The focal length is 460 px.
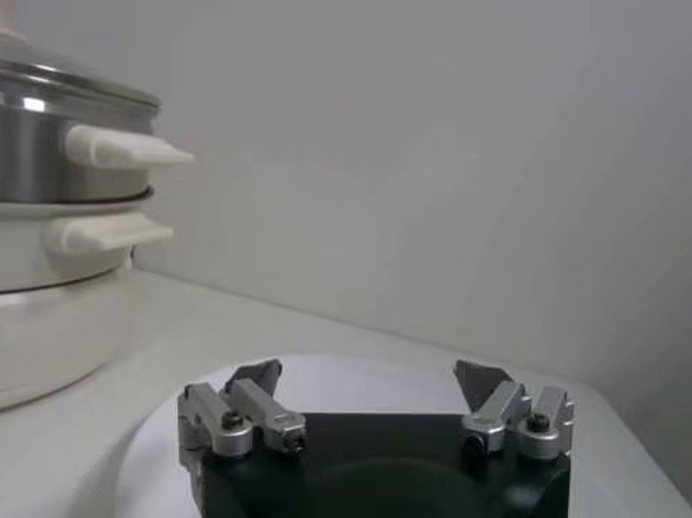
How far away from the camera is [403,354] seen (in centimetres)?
55.0

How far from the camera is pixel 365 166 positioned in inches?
22.37

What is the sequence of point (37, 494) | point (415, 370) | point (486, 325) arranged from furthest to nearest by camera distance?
point (486, 325), point (415, 370), point (37, 494)

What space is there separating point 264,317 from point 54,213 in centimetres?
31.2

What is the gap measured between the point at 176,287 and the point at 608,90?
566 millimetres

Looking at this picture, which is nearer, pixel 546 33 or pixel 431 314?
pixel 546 33

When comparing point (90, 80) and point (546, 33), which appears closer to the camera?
point (90, 80)

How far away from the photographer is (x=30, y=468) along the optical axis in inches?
10.83

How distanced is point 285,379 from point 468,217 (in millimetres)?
294

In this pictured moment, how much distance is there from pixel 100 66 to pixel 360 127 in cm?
36.8

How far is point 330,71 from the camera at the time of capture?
56.6 cm

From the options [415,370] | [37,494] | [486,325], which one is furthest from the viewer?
[486,325]

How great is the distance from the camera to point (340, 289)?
602 mm

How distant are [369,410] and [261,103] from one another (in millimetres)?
402

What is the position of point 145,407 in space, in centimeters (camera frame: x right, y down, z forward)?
(-15.5, 11.5, 35.5)

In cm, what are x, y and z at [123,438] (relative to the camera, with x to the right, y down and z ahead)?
(-15.4, 12.4, 31.6)

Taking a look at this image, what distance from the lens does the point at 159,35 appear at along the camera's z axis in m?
0.603

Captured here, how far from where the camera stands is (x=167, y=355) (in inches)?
17.22

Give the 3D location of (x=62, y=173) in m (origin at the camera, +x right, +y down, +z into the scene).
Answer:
(-0.177, -0.053, 0.287)

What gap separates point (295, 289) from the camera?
614 mm

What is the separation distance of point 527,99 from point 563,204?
12.7 centimetres

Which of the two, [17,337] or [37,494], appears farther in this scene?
[17,337]

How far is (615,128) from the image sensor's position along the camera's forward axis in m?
0.505
